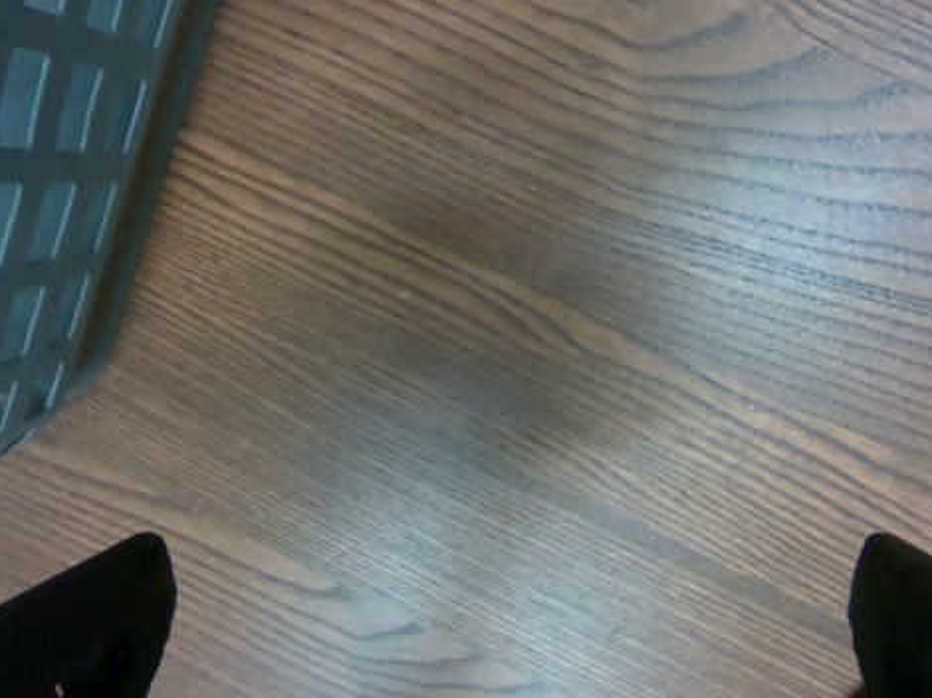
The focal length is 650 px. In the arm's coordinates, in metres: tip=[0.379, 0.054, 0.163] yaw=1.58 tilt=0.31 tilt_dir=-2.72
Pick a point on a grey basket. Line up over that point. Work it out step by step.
Grey basket: at (30, 76)
Spot straight below the gripper: (554, 353)
Offset right in the image ≈ -0.131 m
Offset up in the image ≈ 0.087 m
Image right, in the arm's axes = (cos(yaw), sin(yaw)) = (cos(1.58), sin(1.58)) = (-0.009, 1.000)
Image up, in the arm's axes = (-sin(yaw), cos(yaw)) = (-1.000, -0.009)
Move = offset right × image right + offset up × image up = -0.131 × (-0.009, 1.000) + 0.087 × (-1.000, -0.009) = (-0.086, -0.132) m
New position = tip + move = (0.379, 0.054) + (-0.086, -0.132) = (0.293, -0.078) m
Length of the move = √((-0.086)² + (-0.132)²) = 0.158 m
Lined up before the move (within 0.02 m)? 0.158 ≥ 0.02, so no
